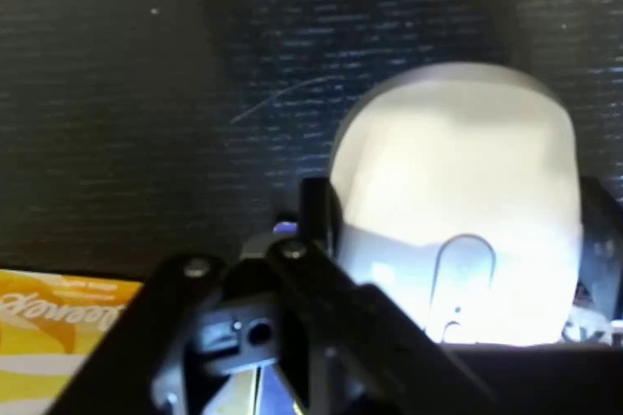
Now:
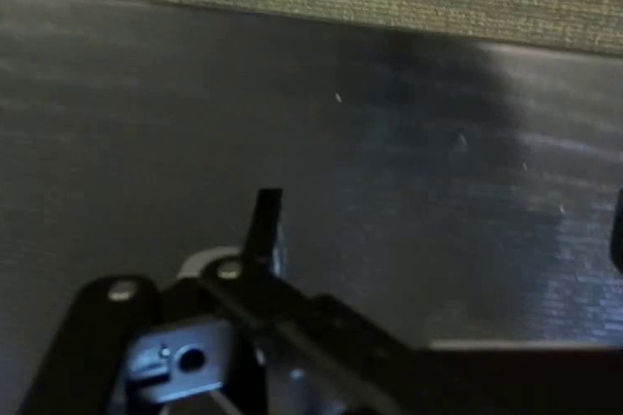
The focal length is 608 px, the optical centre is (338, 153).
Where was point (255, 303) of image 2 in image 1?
on the gripper
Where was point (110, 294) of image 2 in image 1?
on the gripper
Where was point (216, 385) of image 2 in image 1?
on the gripper
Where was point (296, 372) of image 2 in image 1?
on the gripper
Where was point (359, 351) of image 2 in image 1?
on the gripper
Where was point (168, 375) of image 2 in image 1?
on the gripper
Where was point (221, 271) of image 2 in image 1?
on the gripper
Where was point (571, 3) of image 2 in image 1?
out of view
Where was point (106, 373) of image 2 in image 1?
on the gripper
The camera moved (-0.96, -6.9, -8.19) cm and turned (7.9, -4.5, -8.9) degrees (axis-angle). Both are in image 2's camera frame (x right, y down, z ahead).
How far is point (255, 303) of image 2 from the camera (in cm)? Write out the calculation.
In image 1: it moves with the camera, so can't triangulate
Depth by eye ≈ 10.5 cm
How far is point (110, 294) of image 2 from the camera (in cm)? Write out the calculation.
In image 1: it moves with the camera, so can't triangulate
Depth by eye ≈ 10.5 cm
